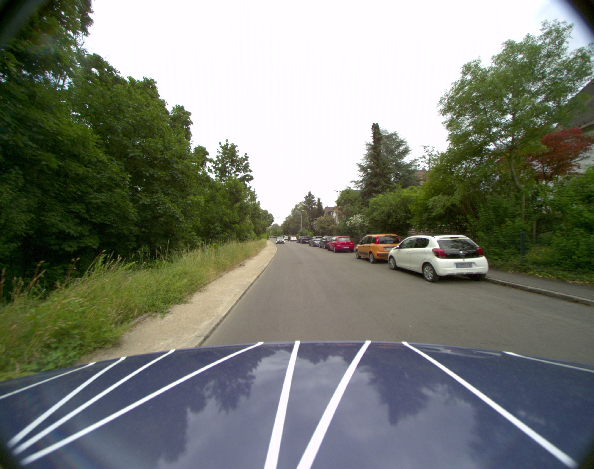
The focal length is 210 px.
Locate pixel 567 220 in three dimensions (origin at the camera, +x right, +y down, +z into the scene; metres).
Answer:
(8.63, -0.52, 6.67)

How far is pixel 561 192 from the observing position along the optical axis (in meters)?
6.95

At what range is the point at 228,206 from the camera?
20380 millimetres

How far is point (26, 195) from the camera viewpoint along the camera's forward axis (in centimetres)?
508

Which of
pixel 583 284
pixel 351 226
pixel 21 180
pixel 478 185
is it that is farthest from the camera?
pixel 351 226

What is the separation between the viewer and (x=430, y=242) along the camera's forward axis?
6.53 m

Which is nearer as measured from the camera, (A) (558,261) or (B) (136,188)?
(A) (558,261)

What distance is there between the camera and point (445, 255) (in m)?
6.05

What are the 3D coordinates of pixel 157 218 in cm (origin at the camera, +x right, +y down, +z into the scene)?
(-595, -79, 884)

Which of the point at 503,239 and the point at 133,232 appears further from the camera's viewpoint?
the point at 133,232

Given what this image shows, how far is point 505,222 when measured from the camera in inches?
331

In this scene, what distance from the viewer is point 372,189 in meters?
25.8

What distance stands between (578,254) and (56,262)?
54.3 ft

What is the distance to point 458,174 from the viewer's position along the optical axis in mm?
10512

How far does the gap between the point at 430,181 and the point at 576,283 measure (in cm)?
698

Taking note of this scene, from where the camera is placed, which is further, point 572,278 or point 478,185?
point 478,185

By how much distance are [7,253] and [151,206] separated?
5.51m

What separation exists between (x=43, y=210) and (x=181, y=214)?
17.0 ft

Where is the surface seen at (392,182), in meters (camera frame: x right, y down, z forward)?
(11.46, -6.57, 25.37)

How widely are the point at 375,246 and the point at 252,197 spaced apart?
55.1m

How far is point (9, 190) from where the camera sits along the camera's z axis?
4.26 metres

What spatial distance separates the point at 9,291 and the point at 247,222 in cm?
2036

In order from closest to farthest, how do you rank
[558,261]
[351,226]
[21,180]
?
[21,180]
[558,261]
[351,226]
